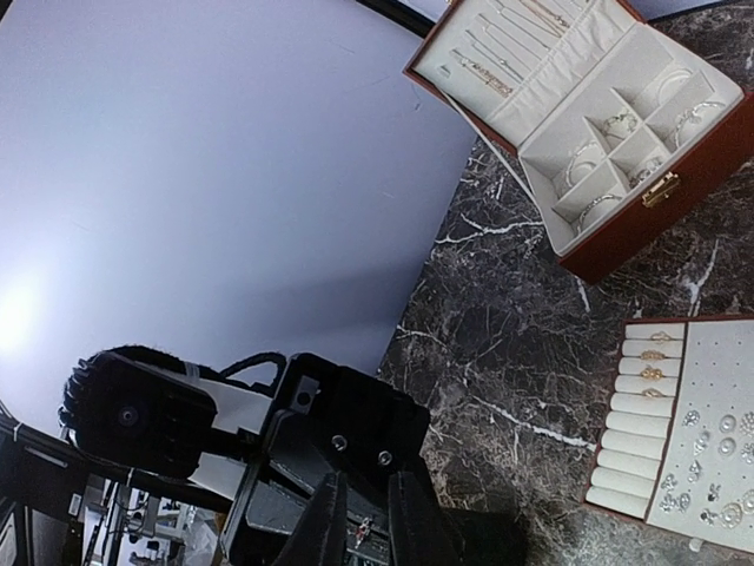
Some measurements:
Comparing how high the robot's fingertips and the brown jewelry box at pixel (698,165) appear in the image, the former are lower.
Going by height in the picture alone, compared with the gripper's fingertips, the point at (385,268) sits higher.
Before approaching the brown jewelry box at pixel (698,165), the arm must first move 10 inches to the right and 3 inches up.
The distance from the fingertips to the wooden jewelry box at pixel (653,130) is 15 inches.
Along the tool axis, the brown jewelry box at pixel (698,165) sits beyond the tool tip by 8 inches.
